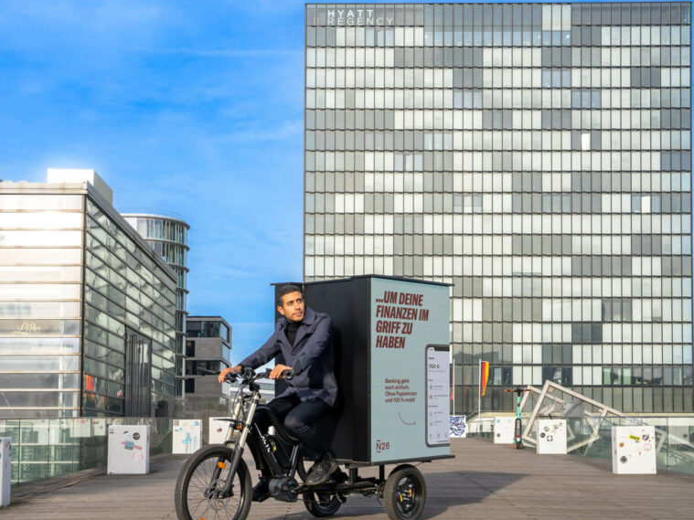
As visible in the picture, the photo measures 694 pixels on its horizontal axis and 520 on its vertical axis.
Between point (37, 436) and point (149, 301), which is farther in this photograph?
point (149, 301)

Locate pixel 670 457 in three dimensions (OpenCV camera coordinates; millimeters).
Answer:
(6600, 4028, 20832)

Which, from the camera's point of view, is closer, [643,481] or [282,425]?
[282,425]

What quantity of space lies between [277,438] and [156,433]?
1769 cm

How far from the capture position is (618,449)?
20140mm

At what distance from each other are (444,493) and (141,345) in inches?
1579

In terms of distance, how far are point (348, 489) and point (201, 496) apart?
2104 millimetres

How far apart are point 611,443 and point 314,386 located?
1388 centimetres

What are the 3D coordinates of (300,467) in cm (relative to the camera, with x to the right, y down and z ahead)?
(-45, 201, 988)

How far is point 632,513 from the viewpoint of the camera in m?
12.3

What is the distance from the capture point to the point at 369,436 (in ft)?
33.4

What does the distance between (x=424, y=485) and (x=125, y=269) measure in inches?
1593

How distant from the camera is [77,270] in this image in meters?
40.6

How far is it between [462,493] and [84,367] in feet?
93.2

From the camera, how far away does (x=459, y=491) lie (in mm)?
15041

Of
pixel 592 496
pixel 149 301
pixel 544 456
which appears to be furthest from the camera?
pixel 149 301

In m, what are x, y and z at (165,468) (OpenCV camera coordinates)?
(-3.84, 4.42, 21.61)

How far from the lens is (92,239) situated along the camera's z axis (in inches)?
1666

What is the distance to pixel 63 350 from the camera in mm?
40041

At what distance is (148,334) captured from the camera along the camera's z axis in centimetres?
5645

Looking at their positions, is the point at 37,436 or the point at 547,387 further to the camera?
the point at 547,387

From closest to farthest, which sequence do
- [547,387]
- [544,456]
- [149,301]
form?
[544,456] < [547,387] < [149,301]

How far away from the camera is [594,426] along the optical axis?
84.3ft
